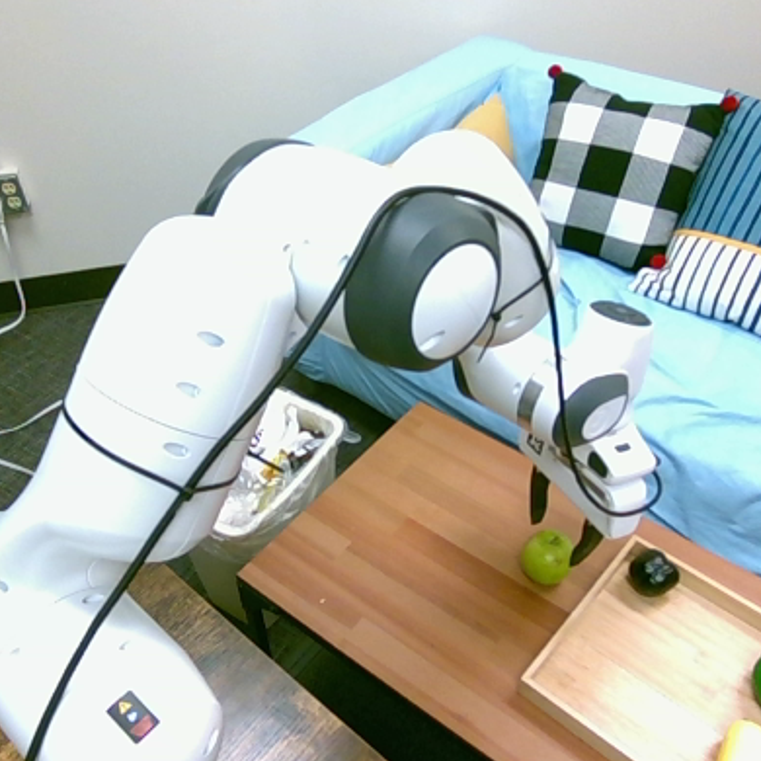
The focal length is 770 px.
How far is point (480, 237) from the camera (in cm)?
44.3
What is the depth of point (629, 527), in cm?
89.7
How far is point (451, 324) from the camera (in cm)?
44.6
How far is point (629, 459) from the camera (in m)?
0.866
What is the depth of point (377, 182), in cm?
46.2
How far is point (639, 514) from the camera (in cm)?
89.1
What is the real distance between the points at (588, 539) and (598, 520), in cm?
4.9
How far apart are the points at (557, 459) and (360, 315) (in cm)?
58.6
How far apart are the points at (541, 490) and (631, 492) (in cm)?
16.8
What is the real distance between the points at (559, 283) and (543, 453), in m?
0.413
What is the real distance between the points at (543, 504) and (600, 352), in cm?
30.3
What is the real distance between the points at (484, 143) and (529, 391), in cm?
32.0
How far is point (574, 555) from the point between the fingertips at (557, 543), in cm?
5.2
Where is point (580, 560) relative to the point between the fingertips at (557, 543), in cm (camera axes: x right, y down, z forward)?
1.8, 1.7, -4.6
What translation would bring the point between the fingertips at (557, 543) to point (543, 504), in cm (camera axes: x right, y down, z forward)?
-1.7, -5.2, 0.5
